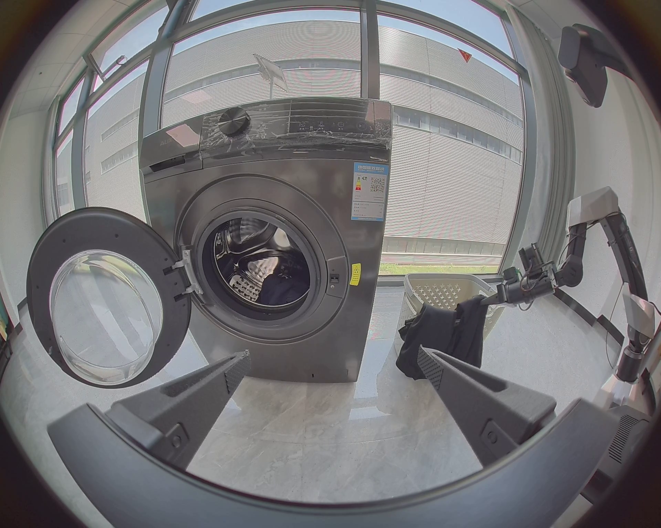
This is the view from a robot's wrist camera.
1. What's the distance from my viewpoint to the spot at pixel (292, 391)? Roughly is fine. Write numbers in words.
fifty-seven centimetres
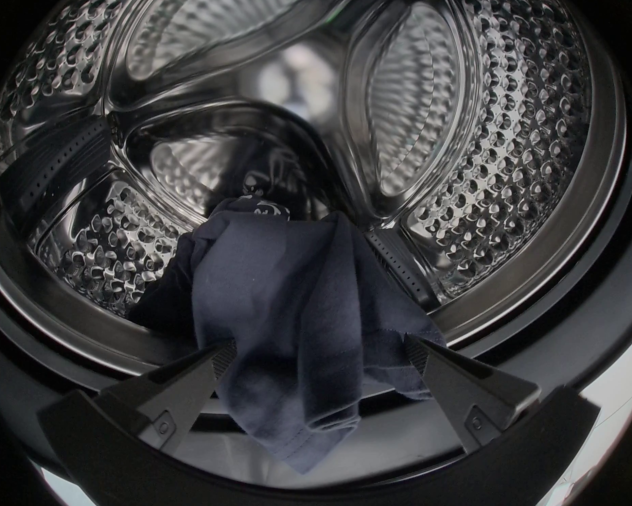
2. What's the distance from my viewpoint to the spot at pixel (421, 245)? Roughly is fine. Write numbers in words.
twenty-six centimetres
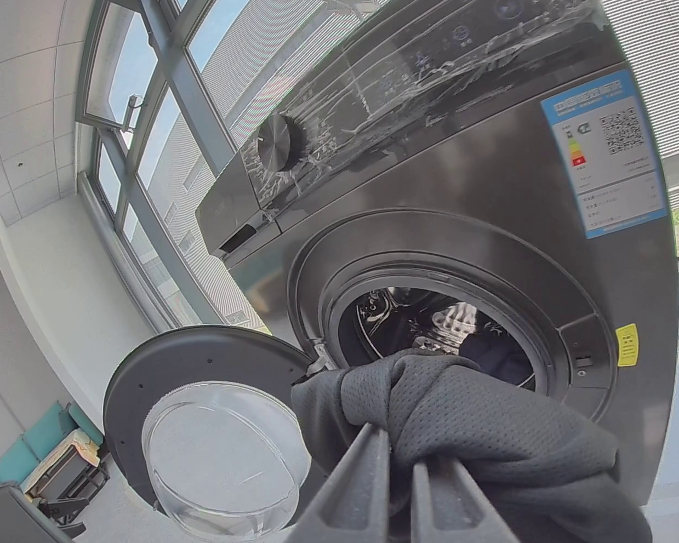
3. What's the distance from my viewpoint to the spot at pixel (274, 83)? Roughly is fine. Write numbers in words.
one hundred fifteen centimetres
